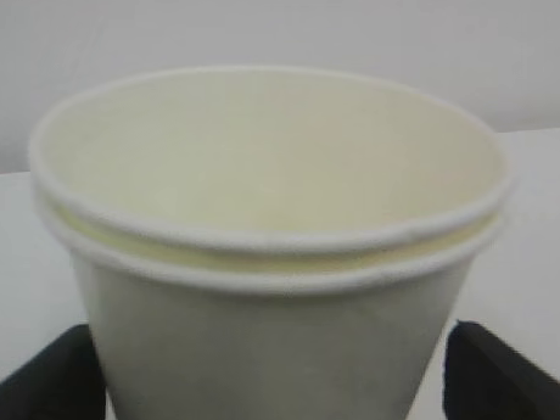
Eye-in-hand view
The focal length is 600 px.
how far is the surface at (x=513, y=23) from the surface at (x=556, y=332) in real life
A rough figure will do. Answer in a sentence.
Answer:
The direct distance between the surface at (x=556, y=332) and the surface at (x=513, y=23) works out to 20 centimetres.
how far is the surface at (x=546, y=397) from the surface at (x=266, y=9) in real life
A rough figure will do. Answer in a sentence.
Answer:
The direct distance between the surface at (x=266, y=9) and the surface at (x=546, y=397) works out to 25 centimetres.
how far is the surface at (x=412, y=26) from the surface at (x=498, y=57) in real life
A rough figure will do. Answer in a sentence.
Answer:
The direct distance between the surface at (x=498, y=57) and the surface at (x=412, y=26) works out to 6 centimetres.
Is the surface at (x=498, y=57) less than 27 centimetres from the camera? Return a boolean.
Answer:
False
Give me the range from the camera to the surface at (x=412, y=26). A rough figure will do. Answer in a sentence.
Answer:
Along the camera's viewing axis, the surface at (x=412, y=26) is 32 centimetres out.
